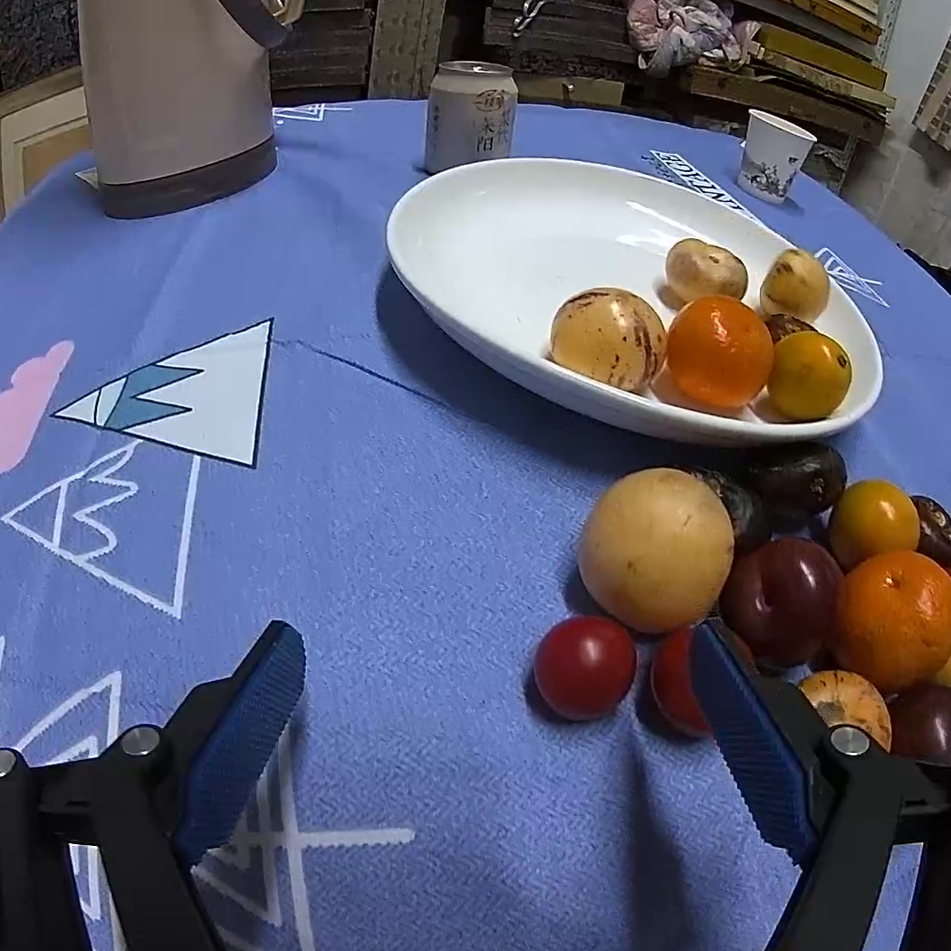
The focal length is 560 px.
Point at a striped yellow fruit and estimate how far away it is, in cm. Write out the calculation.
Pixel: (605, 339)
Edges: (556, 313), (664, 358)
Apparent size = sqrt((664 - 556)**2 + (358 - 313)**2) = 117 px
True size ~ 4.4 cm
Distance from the camera = focal length * true size / apparent size = 560 * 4.4 / 117 = 21.1 cm
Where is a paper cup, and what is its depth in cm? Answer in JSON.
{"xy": [776, 155], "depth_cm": 42.1}
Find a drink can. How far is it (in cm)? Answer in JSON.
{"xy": [469, 115], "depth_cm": 32.7}
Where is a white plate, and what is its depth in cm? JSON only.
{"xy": [495, 242], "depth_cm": 28.8}
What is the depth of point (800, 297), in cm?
24.9
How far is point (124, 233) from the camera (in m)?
0.299
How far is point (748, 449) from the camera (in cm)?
19.0
